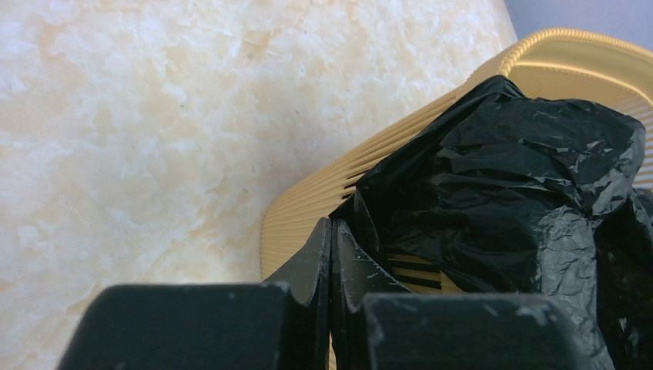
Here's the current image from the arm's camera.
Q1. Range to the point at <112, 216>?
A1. 30.5 centimeters.

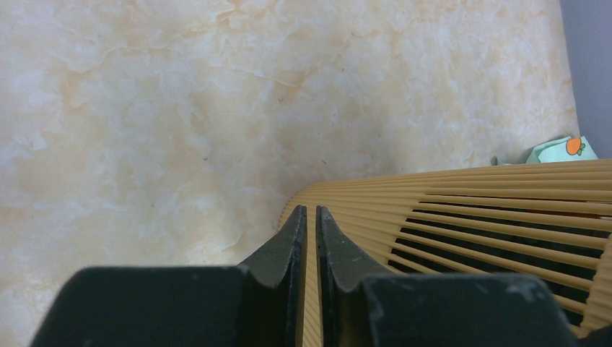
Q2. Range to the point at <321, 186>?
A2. 32.1 centimeters.

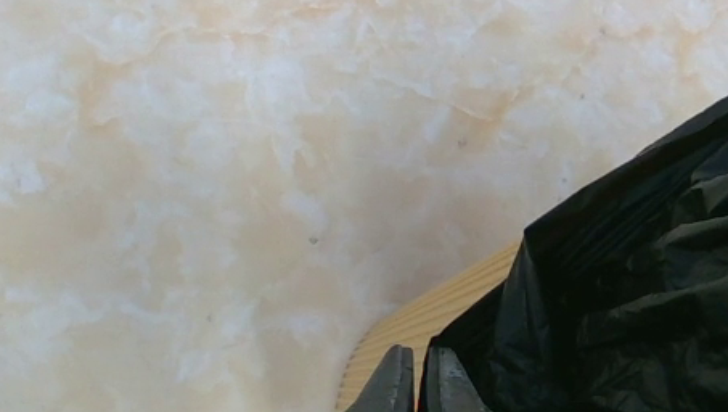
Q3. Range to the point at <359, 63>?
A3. 38.2 centimeters.

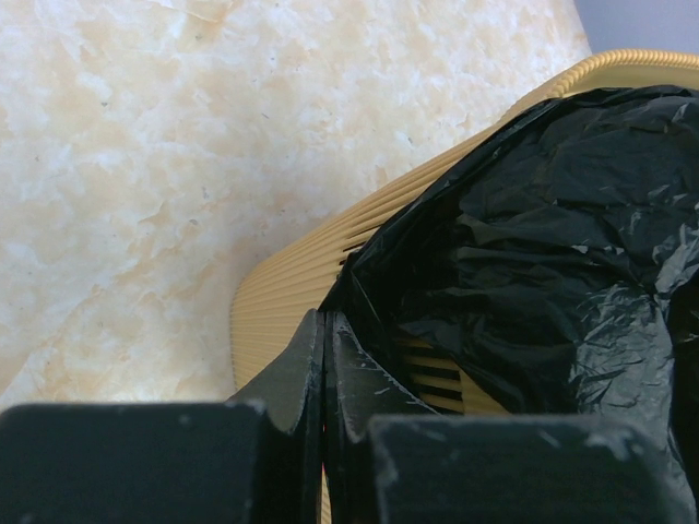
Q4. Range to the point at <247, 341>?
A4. 32.9 centimeters.

